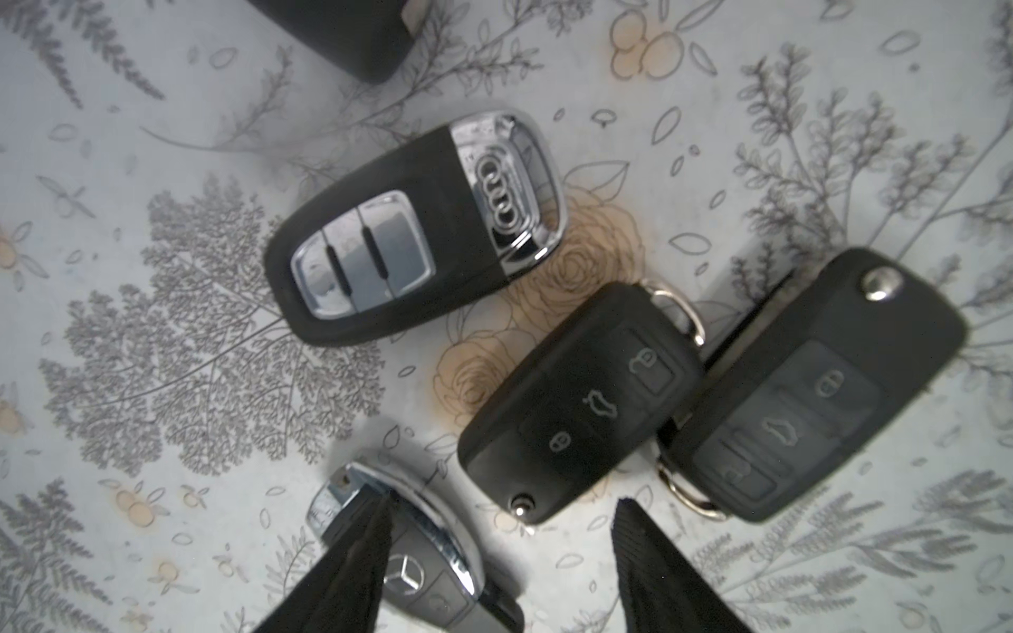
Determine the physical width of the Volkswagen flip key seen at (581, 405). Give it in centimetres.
It's about 3.4cm across.
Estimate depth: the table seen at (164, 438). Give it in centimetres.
Approximately 12.6cm.
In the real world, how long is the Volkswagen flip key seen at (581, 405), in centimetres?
Maybe 6.3cm.
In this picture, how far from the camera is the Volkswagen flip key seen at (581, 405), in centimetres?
The Volkswagen flip key seen at (581, 405) sits about 8.6cm away.
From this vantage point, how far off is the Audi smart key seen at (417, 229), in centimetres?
It's about 8.5cm away.
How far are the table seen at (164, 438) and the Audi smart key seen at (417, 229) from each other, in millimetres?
About 123mm, straight-line.
